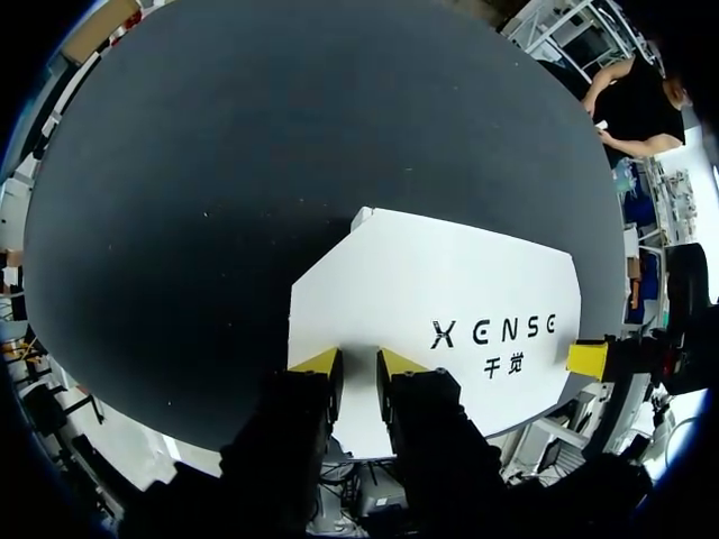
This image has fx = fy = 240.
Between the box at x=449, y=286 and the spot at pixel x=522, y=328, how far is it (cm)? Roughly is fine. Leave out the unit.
7
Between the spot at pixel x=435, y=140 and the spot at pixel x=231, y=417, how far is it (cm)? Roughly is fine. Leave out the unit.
27
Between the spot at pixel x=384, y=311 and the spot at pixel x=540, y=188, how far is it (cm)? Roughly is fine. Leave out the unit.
24
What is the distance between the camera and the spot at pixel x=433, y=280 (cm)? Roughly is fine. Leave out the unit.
11
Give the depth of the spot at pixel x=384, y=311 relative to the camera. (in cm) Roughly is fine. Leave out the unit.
11
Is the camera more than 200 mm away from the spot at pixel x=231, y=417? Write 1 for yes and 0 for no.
0
